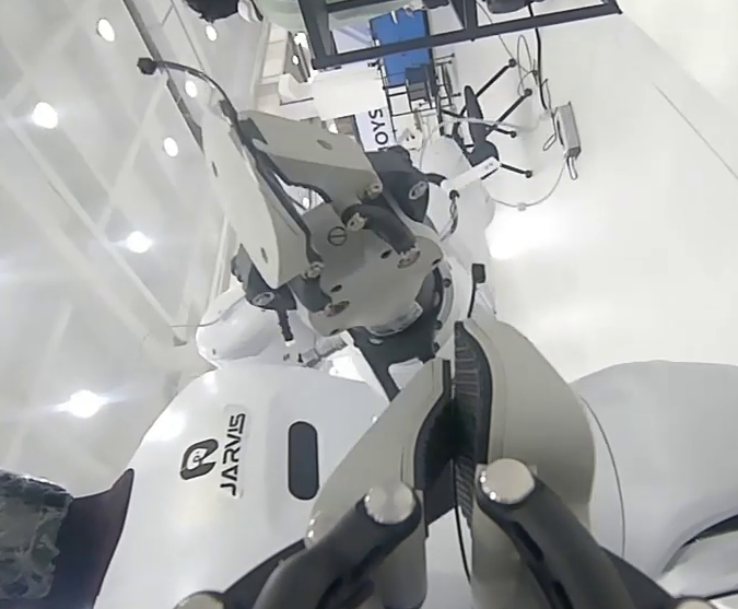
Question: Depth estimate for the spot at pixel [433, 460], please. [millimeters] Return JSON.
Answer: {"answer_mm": 106}

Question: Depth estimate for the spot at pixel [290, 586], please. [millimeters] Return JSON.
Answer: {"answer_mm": 72}

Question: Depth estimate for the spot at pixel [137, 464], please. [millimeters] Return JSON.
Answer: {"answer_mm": 457}

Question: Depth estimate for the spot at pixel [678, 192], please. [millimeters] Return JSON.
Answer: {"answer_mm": 1713}

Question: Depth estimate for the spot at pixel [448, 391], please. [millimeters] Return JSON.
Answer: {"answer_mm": 115}

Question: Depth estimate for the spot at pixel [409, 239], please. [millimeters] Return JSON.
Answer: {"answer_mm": 215}

